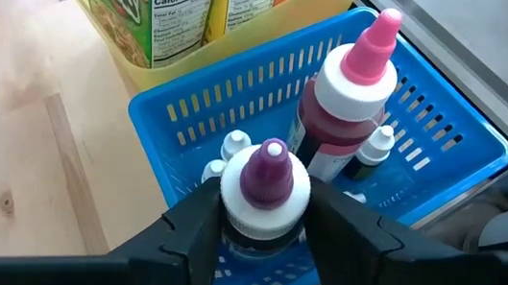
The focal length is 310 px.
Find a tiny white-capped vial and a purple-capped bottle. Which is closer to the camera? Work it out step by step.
Tiny white-capped vial: at (236, 141), depth ≈ 16.0 cm
Purple-capped bottle: at (264, 179), depth ≈ 8.2 cm
Compare the depths: 8.2 < 16.0
Answer: purple-capped bottle
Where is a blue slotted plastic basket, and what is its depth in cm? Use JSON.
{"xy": [241, 93], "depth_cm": 18.7}
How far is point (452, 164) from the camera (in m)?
0.167
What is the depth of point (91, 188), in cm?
19.4
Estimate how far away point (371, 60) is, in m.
0.103
